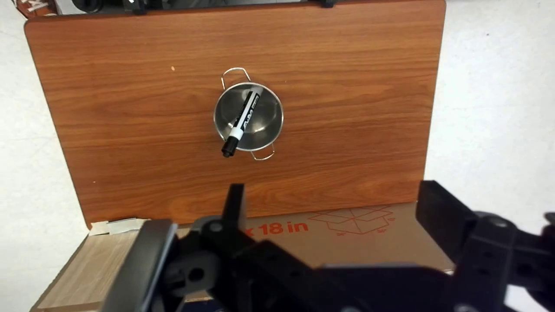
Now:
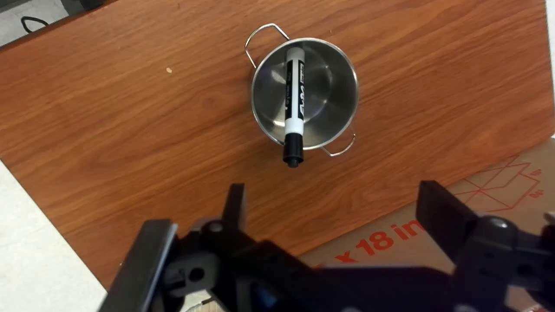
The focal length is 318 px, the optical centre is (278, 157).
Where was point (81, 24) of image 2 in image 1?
[127, 20]
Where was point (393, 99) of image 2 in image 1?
[314, 138]
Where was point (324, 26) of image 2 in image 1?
[282, 76]
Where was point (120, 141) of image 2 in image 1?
[124, 101]
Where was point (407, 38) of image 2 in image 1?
[334, 103]
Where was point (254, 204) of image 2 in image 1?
[200, 174]
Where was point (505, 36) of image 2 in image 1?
[399, 124]
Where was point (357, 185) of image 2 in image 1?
[274, 186]
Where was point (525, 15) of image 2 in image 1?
[416, 116]
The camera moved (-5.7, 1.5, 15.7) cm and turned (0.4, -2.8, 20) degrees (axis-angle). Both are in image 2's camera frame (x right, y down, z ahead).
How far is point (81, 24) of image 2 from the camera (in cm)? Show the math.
Match in image 1: (127, 20)
Lens distortion: small
Without the rotation = (127, 20) rotated by (-0.4, 2.8, -20) degrees = (110, 81)
Parallax in y = 81 - 24 = 57 px
Pixels from centre = 81 - 157 = -76 px
Depth = (focal length * move down - pixels from centre * move ahead) / parallax = (318 * 1.5 - (-76) * 15.7) / 57 = (477 - (-1193.2)) / 57 = 1670.2 / 57 = 29.3 cm
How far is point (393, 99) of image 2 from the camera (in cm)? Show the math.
Match in image 1: (314, 138)
Lens distortion: small
Without the rotation = (314, 138) rotated by (-0.4, 2.8, -20) degrees = (321, 126)
Parallax in x = 321 - 393 = -72 px
Pixels from centre = 321 - 278 = 43 px
Depth = (focal length * move right - pixels from centre * move ahead) / parallax = (318 * (-5.7) - 43 * 15.7) / (-72) = (-1812.6 - 675.1) / (-72) = -2487.7 / (-72) = 34.6 cm
